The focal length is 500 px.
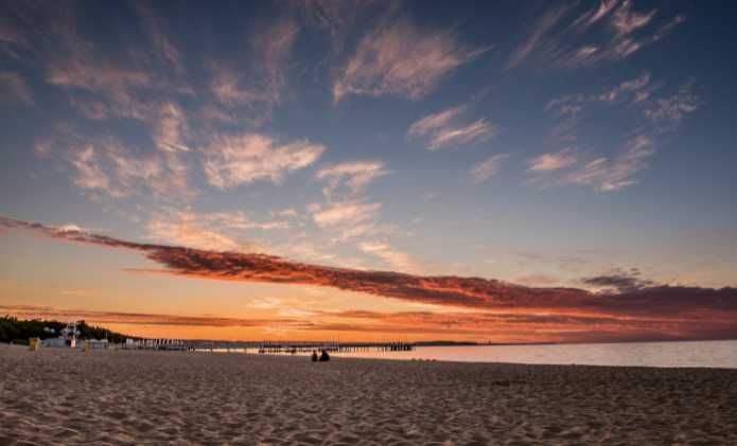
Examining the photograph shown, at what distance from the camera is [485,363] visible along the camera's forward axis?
39.3 meters

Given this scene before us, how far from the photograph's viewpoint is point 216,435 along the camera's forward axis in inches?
370

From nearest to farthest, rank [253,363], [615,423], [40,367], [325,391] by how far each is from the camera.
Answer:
1. [615,423]
2. [325,391]
3. [40,367]
4. [253,363]

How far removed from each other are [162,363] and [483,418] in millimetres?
25642

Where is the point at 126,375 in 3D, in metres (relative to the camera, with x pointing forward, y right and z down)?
(21.38, -10.43, 6.59)

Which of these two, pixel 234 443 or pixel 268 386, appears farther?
pixel 268 386

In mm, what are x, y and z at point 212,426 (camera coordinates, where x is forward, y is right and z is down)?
(10328, -3248, 4242)

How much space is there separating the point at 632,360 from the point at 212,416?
195 ft

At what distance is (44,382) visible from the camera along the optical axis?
53.2 feet

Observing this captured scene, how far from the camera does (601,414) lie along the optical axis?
515 inches

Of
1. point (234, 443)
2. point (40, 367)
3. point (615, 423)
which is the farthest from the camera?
point (40, 367)

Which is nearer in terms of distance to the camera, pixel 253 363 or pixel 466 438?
pixel 466 438

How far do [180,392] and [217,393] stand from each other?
115 cm

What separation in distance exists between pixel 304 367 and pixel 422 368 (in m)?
8.17

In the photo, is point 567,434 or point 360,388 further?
point 360,388

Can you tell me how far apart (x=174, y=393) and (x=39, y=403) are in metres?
4.43

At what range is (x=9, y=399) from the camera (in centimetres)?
1178

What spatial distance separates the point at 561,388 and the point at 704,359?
57.4 metres

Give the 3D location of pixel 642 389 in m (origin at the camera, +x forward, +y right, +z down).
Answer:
(18.89, 10.43, 6.35)

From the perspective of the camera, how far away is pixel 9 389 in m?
13.8

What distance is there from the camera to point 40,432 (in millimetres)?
8383

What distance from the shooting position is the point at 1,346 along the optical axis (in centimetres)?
4391

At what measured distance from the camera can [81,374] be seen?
20.5m
